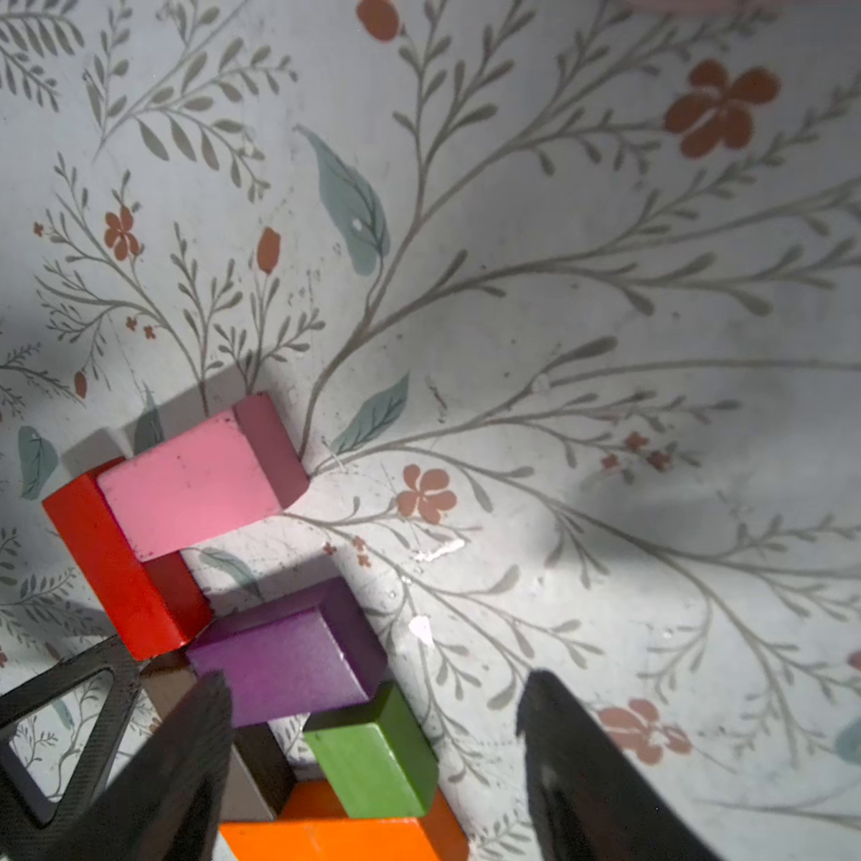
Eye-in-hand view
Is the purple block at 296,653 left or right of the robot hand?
left
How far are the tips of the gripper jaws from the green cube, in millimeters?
54
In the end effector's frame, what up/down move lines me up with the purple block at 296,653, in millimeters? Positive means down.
30
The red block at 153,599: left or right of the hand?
left
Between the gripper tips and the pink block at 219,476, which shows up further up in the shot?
the pink block at 219,476
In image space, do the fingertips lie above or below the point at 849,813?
above
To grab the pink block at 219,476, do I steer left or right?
left
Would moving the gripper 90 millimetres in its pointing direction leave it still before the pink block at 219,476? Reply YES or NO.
NO
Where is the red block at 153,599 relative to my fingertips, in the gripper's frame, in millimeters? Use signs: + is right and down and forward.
(-75, 29, 52)
